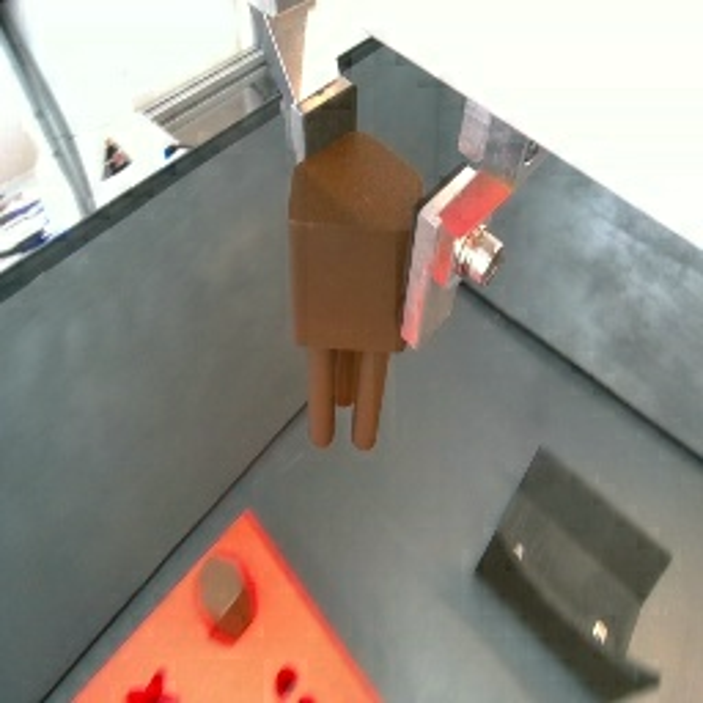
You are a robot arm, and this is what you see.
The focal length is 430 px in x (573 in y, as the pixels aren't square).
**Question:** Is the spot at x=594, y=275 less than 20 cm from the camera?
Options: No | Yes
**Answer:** No

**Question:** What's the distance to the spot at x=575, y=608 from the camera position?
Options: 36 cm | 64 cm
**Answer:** 36 cm

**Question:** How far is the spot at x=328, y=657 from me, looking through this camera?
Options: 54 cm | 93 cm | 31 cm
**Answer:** 31 cm

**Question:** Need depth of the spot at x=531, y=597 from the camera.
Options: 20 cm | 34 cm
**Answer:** 34 cm

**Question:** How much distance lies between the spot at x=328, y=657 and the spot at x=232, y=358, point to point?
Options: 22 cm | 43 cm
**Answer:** 22 cm

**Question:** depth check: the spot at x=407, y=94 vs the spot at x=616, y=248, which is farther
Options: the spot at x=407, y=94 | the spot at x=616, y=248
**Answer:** the spot at x=407, y=94

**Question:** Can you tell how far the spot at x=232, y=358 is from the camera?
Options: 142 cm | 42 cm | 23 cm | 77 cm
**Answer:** 42 cm

